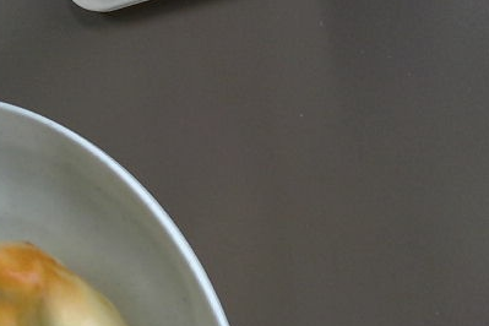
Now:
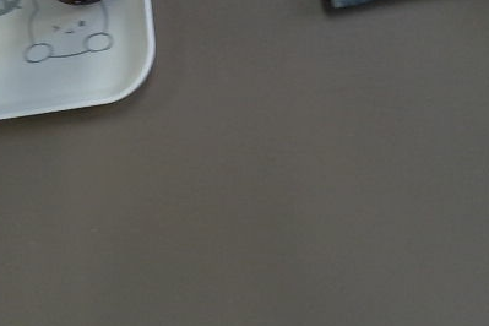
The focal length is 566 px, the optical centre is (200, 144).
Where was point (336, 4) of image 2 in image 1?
out of view
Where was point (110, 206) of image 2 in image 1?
out of view
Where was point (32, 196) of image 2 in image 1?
[402, 22]
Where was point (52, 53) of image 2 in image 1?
out of view
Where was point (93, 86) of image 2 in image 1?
out of view
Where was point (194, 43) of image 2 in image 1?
out of view
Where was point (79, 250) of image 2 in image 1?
[468, 76]
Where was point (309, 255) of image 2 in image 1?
out of view
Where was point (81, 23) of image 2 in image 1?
out of view
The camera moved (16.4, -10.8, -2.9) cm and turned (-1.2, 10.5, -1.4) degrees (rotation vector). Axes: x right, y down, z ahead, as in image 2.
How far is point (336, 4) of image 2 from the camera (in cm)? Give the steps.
Match in image 1: out of view, so can't triangulate
Depth ≈ 32.7 cm
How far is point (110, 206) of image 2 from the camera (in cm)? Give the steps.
Match in image 1: out of view, so can't triangulate
Depth ≈ 35.5 cm
